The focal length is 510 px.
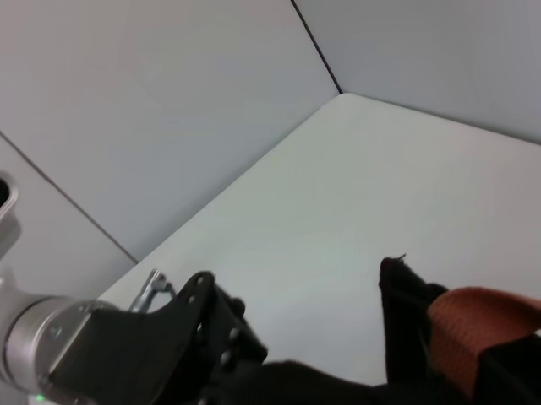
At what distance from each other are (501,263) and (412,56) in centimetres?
26.6

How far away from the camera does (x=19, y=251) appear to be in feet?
2.255

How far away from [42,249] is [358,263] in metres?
0.441

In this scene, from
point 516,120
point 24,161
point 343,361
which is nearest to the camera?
point 343,361

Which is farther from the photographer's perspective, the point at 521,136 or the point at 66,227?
the point at 66,227

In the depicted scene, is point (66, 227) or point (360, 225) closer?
point (360, 225)

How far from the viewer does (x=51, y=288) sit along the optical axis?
72.7cm

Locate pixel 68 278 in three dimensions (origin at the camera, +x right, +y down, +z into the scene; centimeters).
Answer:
(-29.4, 10.7, 73.2)

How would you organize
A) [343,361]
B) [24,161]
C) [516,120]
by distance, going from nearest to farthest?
[343,361] → [516,120] → [24,161]

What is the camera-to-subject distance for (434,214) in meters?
0.505

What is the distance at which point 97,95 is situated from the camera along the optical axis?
0.656 metres

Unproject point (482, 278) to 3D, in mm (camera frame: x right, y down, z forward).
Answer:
(171, 62, 428)

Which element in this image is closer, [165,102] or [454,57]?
[454,57]

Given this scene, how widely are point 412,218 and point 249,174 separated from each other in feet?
0.987

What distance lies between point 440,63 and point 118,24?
1.265ft

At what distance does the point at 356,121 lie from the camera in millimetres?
709

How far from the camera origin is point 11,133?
0.627 meters

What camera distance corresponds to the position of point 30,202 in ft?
2.191

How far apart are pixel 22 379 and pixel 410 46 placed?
1.608 feet

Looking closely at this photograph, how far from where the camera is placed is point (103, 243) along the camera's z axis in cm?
73.4

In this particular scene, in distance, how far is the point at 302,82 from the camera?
0.777 m

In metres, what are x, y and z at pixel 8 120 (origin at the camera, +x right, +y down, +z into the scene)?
(-0.321, -0.100, 0.620)

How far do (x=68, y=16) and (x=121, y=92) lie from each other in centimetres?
10.6
